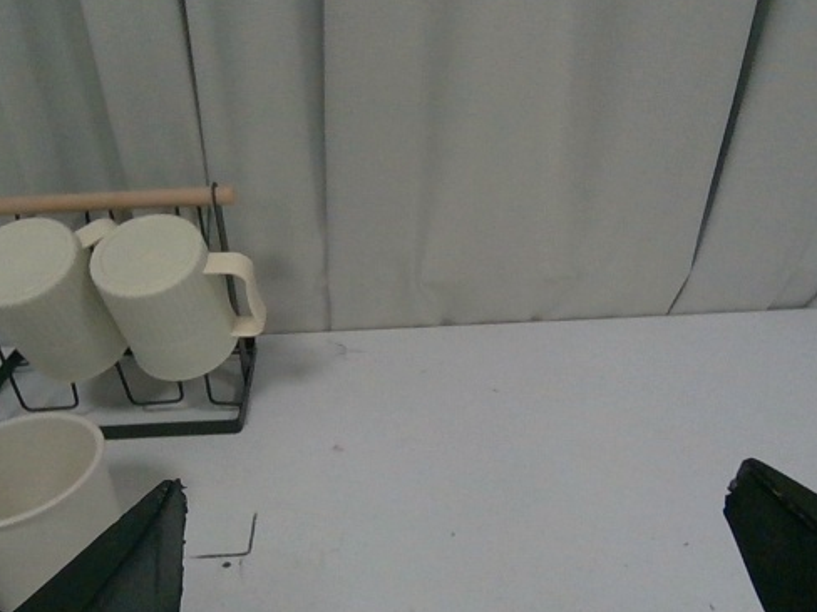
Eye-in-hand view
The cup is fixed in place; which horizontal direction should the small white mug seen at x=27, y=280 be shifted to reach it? right
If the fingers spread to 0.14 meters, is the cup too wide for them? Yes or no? no
